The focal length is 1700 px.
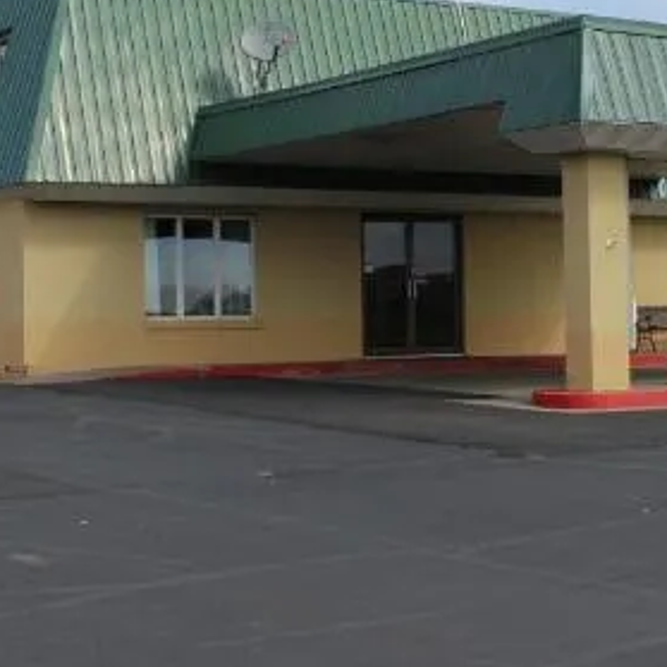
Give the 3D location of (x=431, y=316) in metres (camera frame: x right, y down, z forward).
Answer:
(1.67, -0.29, 29.11)

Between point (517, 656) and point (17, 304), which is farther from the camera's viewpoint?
point (17, 304)

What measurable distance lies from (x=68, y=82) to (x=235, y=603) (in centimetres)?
1723

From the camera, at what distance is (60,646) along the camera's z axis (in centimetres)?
755

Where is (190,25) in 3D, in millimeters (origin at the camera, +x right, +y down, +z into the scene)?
(-2231, -4784, 26240)

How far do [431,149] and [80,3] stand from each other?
5.67 metres

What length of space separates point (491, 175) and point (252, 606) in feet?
67.1

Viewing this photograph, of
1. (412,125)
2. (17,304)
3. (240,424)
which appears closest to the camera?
(240,424)

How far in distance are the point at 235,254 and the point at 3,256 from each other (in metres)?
3.65

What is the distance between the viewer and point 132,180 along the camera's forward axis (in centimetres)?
2465

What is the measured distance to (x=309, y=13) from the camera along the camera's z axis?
2733 centimetres

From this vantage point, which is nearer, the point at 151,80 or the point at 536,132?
the point at 536,132

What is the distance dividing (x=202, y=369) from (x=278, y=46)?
201 inches

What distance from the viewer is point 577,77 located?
18.1 m

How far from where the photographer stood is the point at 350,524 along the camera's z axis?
1089cm

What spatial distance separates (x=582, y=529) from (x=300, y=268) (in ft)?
56.1

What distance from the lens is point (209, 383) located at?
79.4 ft

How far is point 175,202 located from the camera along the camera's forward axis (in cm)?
2612

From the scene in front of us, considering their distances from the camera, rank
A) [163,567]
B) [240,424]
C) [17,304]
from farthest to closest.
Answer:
[17,304] > [240,424] > [163,567]

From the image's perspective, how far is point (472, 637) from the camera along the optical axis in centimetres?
772

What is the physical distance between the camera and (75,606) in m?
8.42

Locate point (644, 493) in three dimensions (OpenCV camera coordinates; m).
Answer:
(2.21, 1.14, 12.18)

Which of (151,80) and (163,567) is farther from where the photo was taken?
(151,80)
